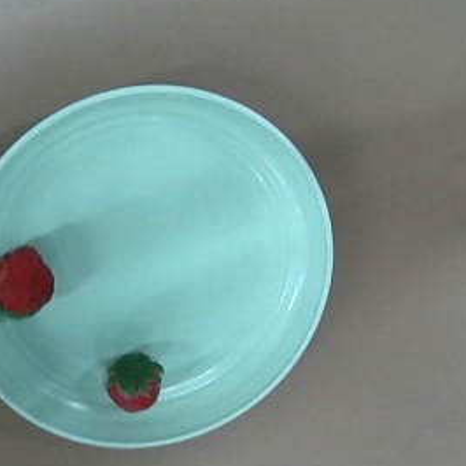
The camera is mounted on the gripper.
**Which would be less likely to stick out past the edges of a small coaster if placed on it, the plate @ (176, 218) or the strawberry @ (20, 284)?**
the strawberry

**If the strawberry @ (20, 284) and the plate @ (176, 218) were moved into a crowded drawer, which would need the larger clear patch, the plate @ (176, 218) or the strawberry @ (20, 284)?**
the plate

